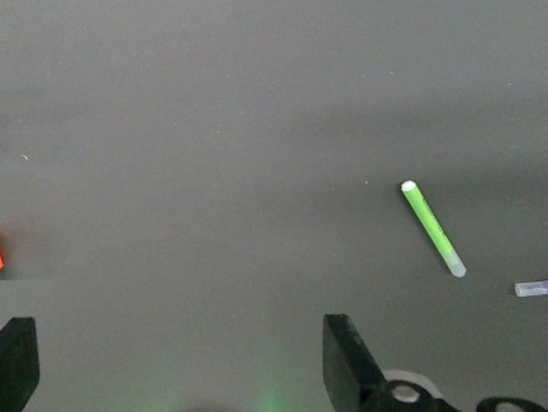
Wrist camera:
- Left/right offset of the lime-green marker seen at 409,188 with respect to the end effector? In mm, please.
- Right by 226 millimeters.
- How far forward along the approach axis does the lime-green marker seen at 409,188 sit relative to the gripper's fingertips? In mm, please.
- About 375 millimeters.
